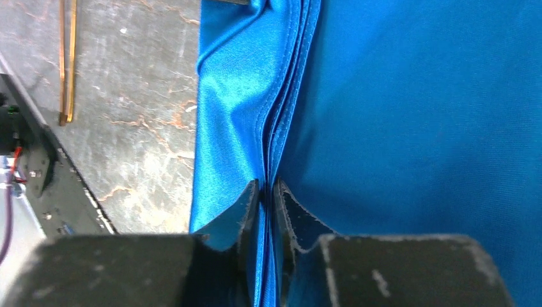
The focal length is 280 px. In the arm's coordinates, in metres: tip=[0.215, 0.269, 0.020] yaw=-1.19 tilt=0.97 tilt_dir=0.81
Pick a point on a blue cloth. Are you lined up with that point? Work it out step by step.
Blue cloth: pixel (409, 158)
Going straight down, the gripper lands at: (267, 185)
Error right in the picture ≈ 0.069 m
Error up in the picture ≈ 0.017 m
Picture right, in the arm's axes = (cos(yaw), sin(yaw)) = (cos(-1.19), sin(-1.19)) = (0.372, -0.928)
Picture up, in the arm's axes = (-sin(yaw), cos(yaw)) = (0.928, 0.372)
Move = error right × picture right + error up × picture up = 0.069 × (0.372, -0.928) + 0.017 × (0.928, 0.372) = (0.041, -0.058) m
Target = tip + move = (0.215, 0.269) + (0.041, -0.058) = (0.256, 0.211) m
Distance to move = √(0.041² + (-0.058)²) = 0.071 m
Lined up (within 0.02 m)? 0.071 ≥ 0.02, so no
